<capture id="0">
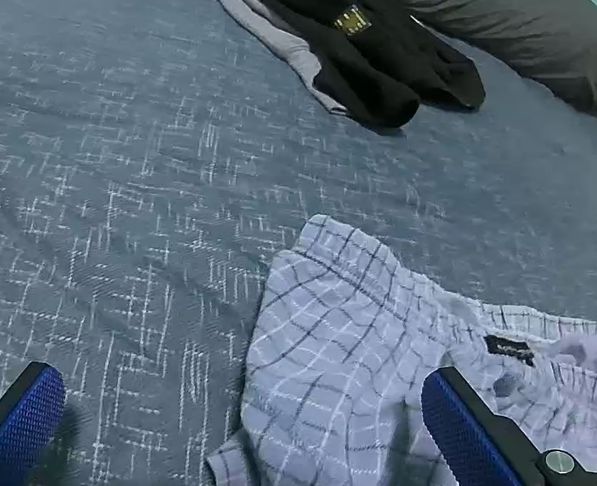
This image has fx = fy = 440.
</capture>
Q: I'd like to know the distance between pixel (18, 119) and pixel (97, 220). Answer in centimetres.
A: 9.0
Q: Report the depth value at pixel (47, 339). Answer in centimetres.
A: 13.5
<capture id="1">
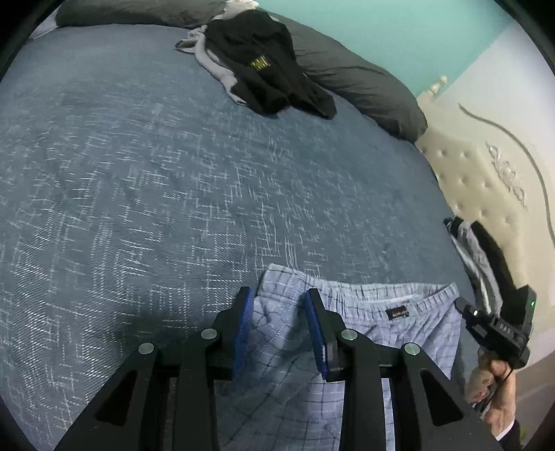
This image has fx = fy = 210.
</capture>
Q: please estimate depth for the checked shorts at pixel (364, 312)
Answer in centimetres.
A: 17.4
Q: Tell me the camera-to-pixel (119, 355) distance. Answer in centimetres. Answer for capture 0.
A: 14.5
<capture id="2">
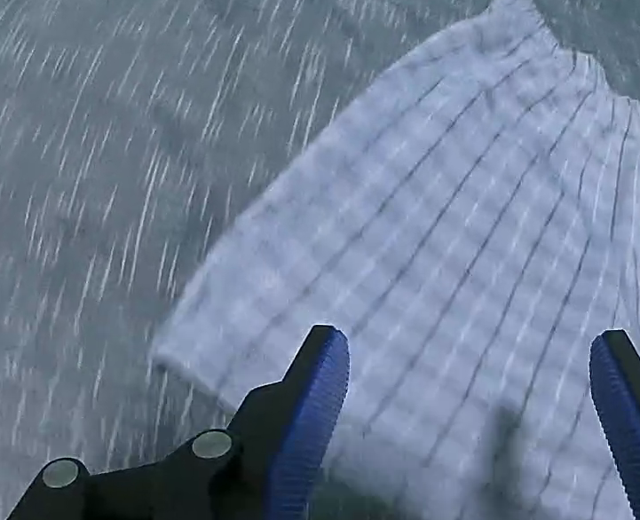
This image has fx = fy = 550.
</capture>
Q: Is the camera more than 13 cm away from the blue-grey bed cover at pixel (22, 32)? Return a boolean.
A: true
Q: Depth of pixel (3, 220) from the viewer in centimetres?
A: 15.8
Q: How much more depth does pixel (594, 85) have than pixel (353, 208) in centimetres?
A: 4.4
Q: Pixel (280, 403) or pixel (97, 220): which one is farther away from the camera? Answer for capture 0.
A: pixel (97, 220)
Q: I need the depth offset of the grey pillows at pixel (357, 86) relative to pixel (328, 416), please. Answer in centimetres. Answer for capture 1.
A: 55.9
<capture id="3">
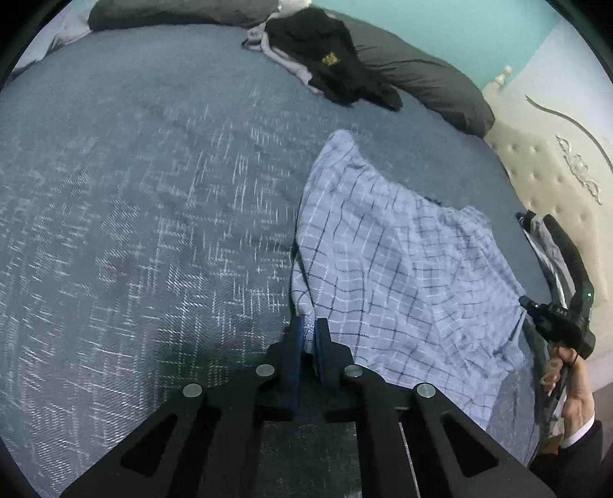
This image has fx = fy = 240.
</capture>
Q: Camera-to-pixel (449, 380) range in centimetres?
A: 15.6
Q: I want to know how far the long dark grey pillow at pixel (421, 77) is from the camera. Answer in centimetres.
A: 62.4
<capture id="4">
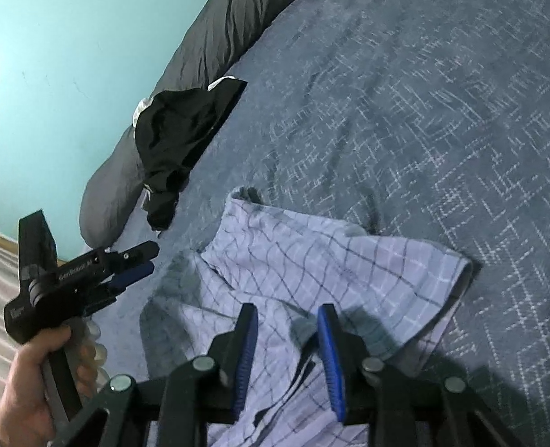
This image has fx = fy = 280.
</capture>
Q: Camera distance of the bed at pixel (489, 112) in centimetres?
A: 10.3
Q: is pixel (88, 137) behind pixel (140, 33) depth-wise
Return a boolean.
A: true
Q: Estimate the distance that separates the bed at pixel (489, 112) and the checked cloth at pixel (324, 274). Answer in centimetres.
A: 12.7
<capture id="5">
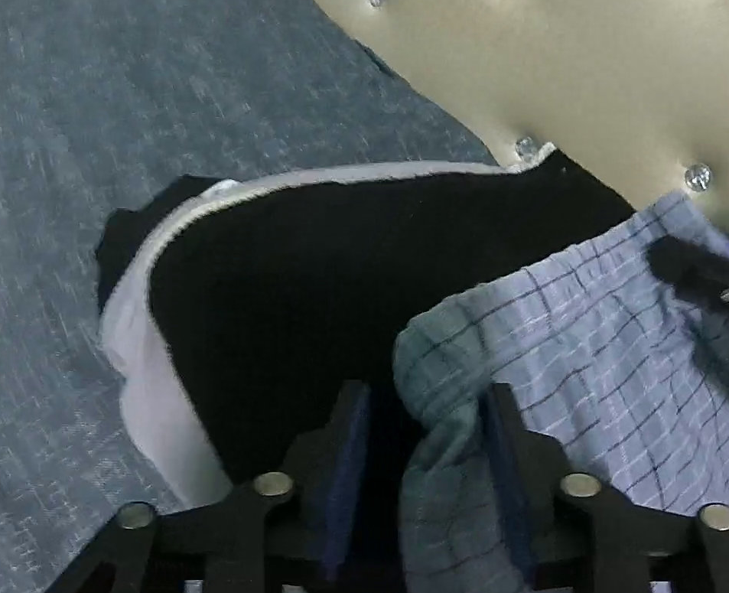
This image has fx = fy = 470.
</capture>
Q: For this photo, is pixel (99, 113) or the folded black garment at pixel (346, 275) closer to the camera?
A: folded black garment at pixel (346, 275)
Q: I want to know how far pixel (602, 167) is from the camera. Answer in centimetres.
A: 28.8
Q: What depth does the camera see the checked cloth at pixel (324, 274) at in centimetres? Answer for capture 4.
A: 14.1
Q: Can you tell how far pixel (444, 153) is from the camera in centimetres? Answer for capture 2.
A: 20.7
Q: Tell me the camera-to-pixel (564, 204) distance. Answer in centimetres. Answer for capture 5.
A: 19.2
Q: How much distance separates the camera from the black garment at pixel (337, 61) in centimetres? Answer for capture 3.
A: 32.2
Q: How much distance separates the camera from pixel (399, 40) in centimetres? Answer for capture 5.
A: 35.9
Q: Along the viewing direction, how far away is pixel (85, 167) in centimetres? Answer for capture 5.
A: 26.3
